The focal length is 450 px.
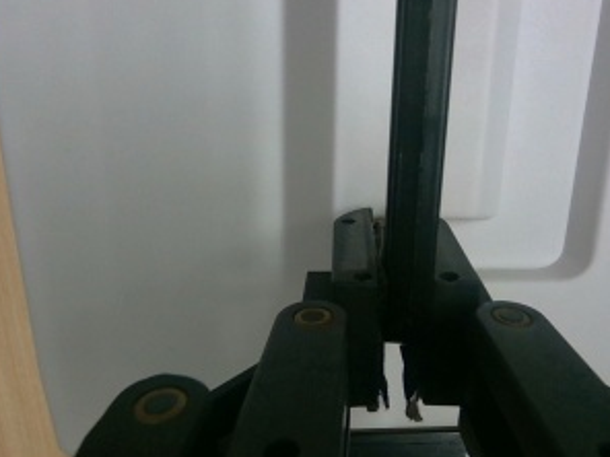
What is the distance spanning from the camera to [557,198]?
16.4cm

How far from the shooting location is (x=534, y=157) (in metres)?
0.16

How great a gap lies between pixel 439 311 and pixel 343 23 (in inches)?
4.40

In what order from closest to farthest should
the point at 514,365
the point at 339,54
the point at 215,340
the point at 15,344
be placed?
the point at 514,365, the point at 339,54, the point at 215,340, the point at 15,344

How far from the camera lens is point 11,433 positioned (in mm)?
292

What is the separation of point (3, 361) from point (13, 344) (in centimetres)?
1.3

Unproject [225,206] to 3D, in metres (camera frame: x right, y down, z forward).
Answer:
(-0.029, -0.008, 0.171)

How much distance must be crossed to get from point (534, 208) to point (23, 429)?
1.050 feet

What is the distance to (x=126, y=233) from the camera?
17.5cm

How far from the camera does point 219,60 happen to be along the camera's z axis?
15.7 centimetres

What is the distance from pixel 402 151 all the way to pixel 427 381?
4.2 cm

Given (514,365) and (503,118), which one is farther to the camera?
(503,118)

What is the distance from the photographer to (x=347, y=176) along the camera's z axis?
16.6 centimetres

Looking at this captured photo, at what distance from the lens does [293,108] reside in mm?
162

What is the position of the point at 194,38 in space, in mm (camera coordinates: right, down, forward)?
(-37, -64, 154)

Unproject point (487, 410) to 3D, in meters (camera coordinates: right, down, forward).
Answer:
(0.029, 0.029, 0.069)

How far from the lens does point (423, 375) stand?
0.262 feet

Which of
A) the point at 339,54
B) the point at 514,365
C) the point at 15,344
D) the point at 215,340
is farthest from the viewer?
the point at 15,344

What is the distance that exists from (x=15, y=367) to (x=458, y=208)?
0.896 ft

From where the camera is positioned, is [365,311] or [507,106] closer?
[365,311]

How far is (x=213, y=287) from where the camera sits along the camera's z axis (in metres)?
0.18

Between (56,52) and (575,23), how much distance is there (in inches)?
6.94

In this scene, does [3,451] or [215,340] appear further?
[3,451]
